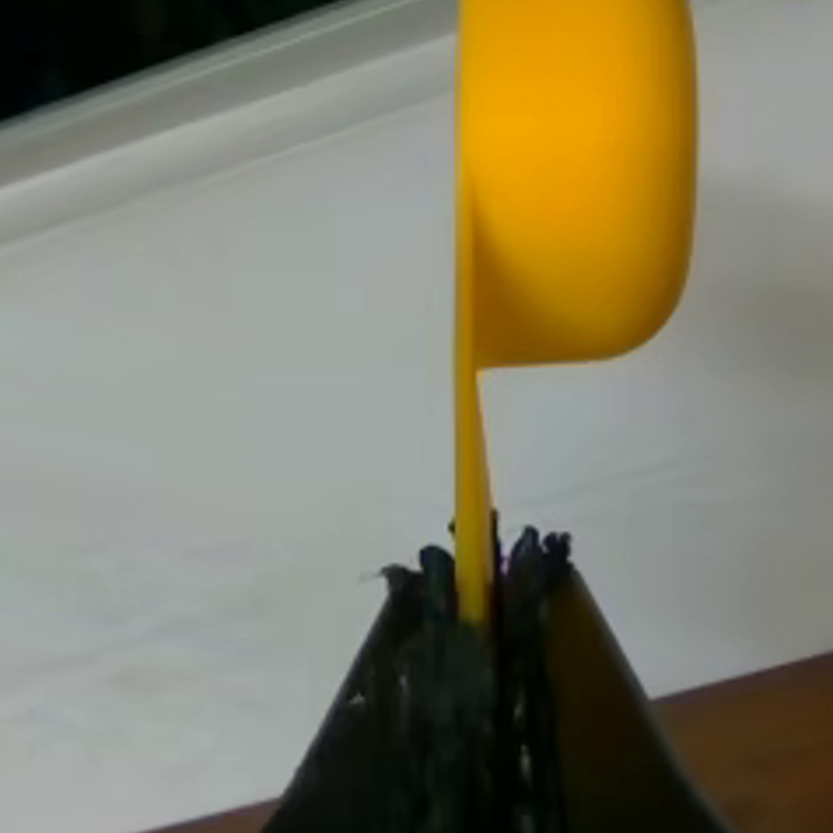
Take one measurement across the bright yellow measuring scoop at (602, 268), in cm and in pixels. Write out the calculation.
True size: about 2.3 cm
Edges: (459, 267), (683, 270)
Apparent size = sqrt((683 - 459)^2 + (270 - 267)^2) = 224 px
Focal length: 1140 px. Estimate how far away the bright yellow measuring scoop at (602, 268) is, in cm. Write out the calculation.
Distance = focal length * true size / apparent size = 1140 * 2.3 / 224 = 11.7 cm
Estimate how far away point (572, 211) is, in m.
0.108
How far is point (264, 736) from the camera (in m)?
0.568
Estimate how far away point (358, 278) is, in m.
0.435
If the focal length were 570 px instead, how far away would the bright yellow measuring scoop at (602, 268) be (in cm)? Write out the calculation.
Distance = focal length * true size / apparent size = 570 * 2.3 / 224 = 5.9 cm
